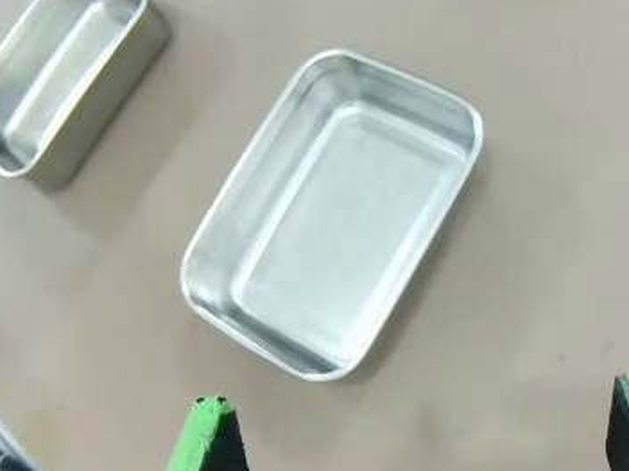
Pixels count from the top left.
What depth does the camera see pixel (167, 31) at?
about 0.499 m
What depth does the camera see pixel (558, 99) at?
about 0.396 m
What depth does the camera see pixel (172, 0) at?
about 0.521 m
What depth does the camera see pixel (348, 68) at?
about 0.410 m
